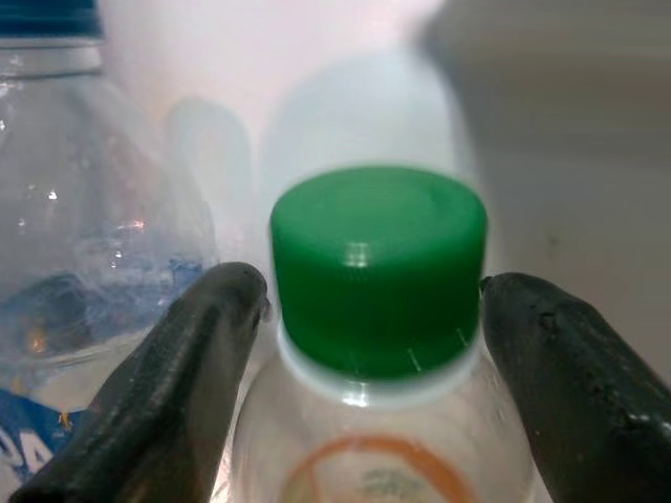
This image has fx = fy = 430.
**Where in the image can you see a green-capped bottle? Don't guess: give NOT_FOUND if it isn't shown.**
(377,272)

